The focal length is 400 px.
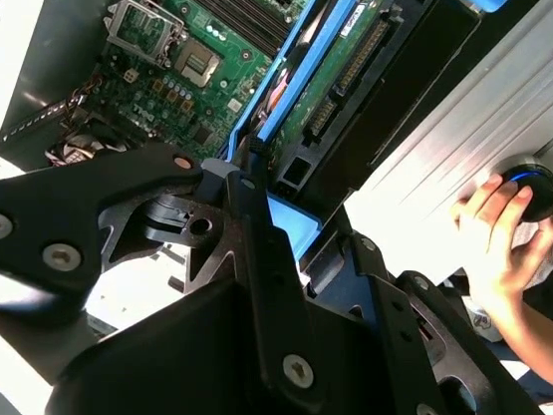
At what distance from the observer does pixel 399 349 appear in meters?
0.085

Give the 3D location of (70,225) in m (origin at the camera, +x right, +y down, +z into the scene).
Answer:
(-0.039, 0.004, 0.073)

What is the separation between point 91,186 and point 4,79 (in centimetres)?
28.2

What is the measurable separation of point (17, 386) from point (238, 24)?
0.385m

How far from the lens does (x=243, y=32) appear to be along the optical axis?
389mm

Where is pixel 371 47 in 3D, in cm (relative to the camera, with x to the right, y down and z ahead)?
(2.8, -4.7, 11.7)

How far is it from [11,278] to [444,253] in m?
0.548

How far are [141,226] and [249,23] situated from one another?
33.7 cm

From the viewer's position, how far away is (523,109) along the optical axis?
434 millimetres

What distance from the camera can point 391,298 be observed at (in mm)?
100

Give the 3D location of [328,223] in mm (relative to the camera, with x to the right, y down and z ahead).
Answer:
(18, 6, 143)

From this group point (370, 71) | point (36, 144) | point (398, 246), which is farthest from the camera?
point (398, 246)

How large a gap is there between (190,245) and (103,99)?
38.6 cm

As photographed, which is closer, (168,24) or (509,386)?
(509,386)

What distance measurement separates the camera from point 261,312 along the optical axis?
0.074 m

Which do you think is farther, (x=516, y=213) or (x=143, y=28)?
(x=516, y=213)

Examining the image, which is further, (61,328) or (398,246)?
(398,246)

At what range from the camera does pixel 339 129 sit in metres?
0.128

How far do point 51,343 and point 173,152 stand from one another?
6.3cm

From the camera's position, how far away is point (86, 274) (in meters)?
0.066

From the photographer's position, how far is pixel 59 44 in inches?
12.59

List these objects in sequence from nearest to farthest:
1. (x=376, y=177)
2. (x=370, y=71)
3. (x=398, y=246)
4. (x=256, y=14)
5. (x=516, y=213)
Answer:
(x=370, y=71), (x=256, y=14), (x=516, y=213), (x=376, y=177), (x=398, y=246)

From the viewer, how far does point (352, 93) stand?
0.123 meters
